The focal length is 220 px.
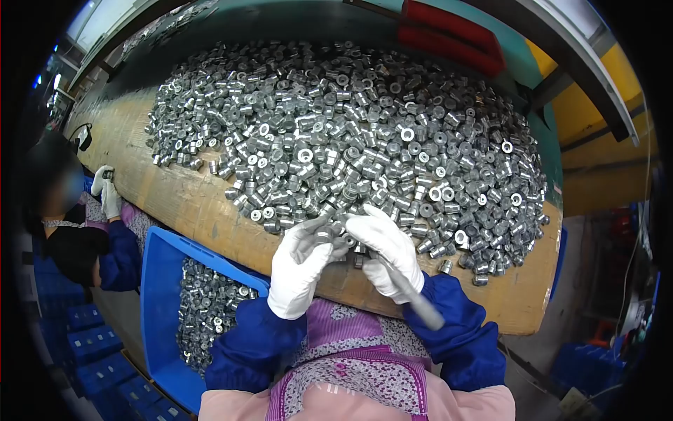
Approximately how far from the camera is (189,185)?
1.262 ft

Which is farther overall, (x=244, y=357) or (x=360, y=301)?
(x=360, y=301)

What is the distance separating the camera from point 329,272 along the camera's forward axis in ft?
1.15

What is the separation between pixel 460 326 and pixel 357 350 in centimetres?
18.8

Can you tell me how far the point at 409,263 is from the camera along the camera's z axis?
23.6 centimetres

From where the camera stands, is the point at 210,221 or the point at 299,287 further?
the point at 210,221

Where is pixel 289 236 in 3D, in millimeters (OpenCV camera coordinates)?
(-60, 24, 256)

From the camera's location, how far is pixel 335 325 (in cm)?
39.0

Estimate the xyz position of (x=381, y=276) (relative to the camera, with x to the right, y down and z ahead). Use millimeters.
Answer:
(44, 64, 220)

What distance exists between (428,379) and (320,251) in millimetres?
258

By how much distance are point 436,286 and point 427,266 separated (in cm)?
6.1

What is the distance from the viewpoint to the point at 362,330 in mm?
375

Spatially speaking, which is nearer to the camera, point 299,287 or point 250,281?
point 299,287

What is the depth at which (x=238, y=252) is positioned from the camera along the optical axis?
362 mm

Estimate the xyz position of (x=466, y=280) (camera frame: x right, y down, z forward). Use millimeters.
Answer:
(235, 117, 336)

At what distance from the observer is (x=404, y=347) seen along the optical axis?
1.223ft

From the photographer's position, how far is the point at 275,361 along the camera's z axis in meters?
0.30

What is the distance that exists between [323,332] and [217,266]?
243mm

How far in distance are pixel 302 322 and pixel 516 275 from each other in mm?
442

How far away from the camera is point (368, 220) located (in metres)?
0.25

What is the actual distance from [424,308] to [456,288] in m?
0.09
